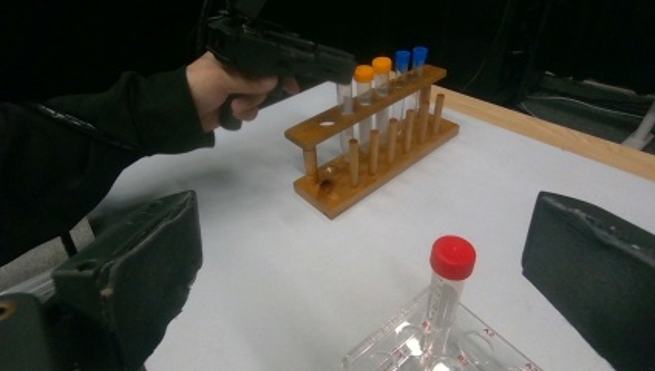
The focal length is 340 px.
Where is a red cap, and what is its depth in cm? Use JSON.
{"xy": [453, 251], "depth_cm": 16.3}
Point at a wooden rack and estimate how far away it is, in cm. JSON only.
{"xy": [335, 183], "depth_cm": 38.5}
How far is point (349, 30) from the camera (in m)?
1.592
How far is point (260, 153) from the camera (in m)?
0.472
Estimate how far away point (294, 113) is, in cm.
55.7
